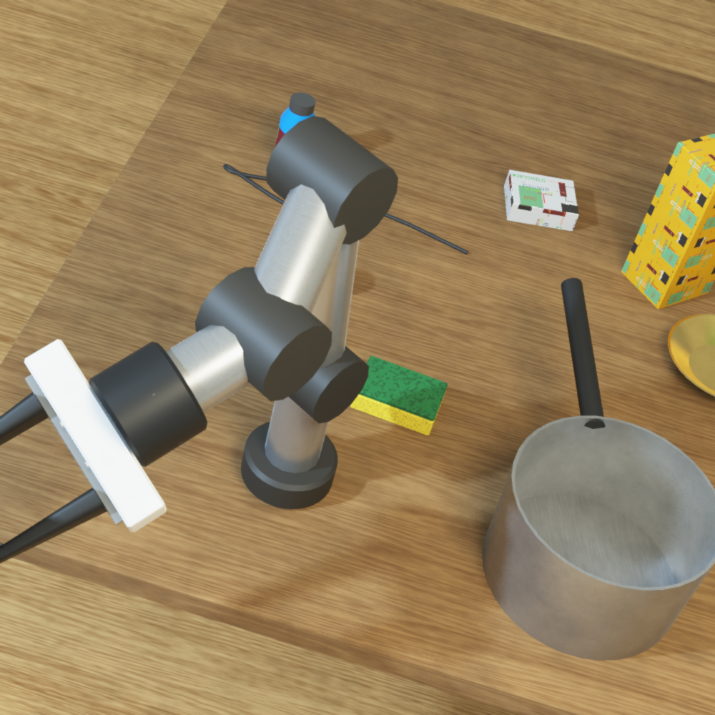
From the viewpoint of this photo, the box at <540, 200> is 5.4 feet away.
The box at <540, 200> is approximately 0.3 feet in width.
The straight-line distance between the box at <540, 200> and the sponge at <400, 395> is 1.4 feet.
